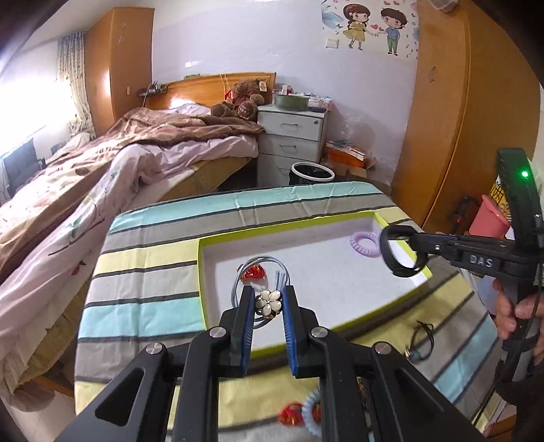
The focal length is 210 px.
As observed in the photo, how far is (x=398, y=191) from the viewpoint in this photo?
1.260 m

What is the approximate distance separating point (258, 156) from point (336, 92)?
79.5 cm

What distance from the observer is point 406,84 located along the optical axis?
96.5 cm

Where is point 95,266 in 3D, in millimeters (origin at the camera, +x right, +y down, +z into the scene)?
(-493, 80, 432)

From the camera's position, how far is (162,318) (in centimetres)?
19.8

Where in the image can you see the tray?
(401, 289)

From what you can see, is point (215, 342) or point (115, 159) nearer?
point (215, 342)

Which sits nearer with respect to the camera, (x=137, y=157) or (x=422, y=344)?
(x=422, y=344)

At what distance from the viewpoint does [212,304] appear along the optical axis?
0.705 feet

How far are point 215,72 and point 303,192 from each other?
1781 millimetres

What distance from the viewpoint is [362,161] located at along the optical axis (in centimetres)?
128.8

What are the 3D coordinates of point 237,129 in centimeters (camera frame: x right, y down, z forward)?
(-17.9, -60.2, 104.3)

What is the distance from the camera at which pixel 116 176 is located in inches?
18.44

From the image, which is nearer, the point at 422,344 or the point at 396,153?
the point at 422,344

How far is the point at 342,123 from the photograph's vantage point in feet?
4.328

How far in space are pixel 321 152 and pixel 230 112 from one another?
2.110 feet

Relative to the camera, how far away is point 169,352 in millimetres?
65

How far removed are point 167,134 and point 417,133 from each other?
1.430m
